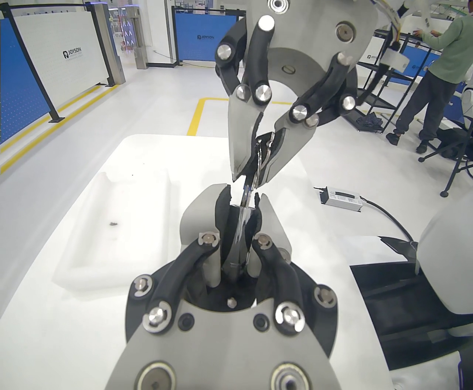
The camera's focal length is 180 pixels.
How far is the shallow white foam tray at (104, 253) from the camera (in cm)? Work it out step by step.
Real size ≈ 16.9 cm
Edges: (73, 228), (167, 233)
Size in pixels = √((167 − 73)² + (233 − 228)²) = 94 px
Depth = focal length × real size / size in pixels = 180 × 16.9 / 94 = 32.4 cm
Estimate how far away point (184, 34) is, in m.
3.87
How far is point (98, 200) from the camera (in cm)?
37.9
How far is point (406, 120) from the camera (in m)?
1.93
